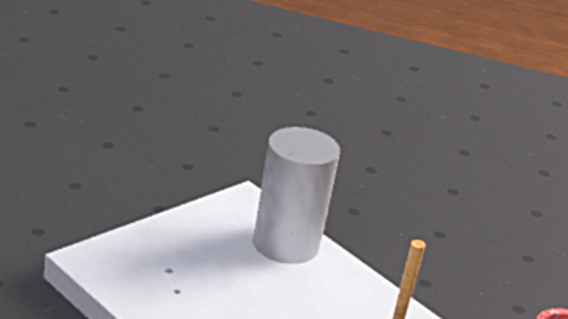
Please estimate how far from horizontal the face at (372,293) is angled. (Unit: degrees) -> 0°.
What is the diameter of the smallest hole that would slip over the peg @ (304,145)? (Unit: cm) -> 4 centimetres.
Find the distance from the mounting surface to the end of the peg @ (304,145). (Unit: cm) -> 7 centimetres.
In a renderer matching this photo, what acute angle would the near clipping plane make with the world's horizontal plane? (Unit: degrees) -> 60°.
